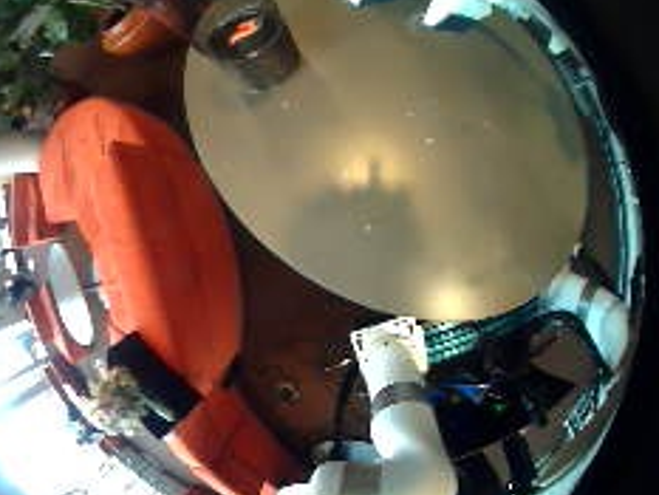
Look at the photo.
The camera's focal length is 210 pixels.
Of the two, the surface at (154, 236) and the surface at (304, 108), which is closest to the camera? The surface at (304, 108)
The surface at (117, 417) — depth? 36.5 centimetres
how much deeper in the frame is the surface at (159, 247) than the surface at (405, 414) 31.8 centimetres
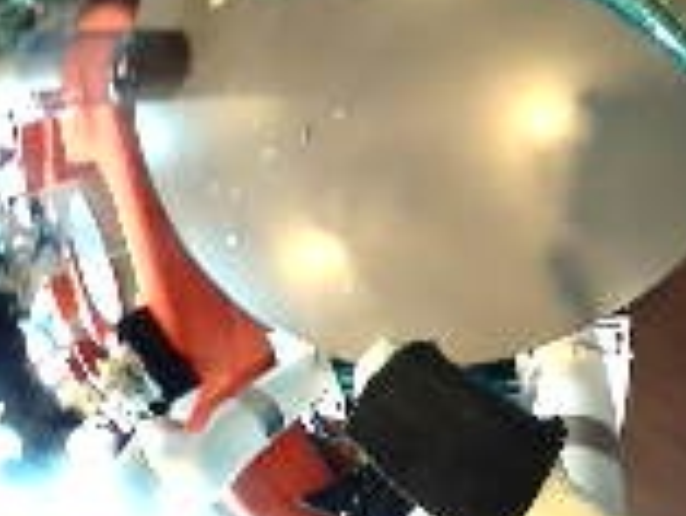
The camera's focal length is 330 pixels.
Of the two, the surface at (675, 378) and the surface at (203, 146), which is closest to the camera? The surface at (203, 146)
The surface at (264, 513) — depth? 146.6 centimetres
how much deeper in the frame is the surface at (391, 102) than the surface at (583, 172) 8.6 centimetres
